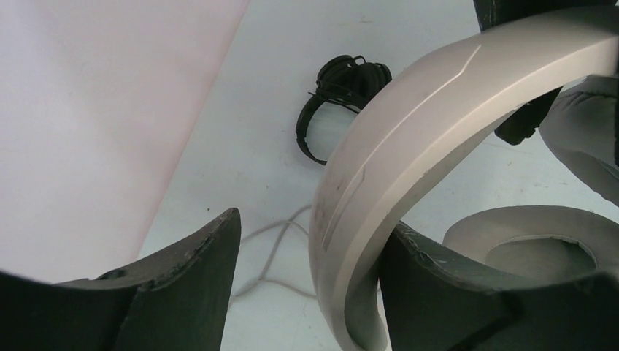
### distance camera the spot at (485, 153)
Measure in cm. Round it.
approx. 41 centimetres

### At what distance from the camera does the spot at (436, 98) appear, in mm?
approx. 86 millimetres

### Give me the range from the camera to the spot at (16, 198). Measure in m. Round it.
approx. 0.47 metres

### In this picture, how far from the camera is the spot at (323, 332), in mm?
approx. 437 millimetres

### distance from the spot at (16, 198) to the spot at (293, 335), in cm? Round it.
approx. 46 centimetres

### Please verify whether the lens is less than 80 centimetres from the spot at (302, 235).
yes

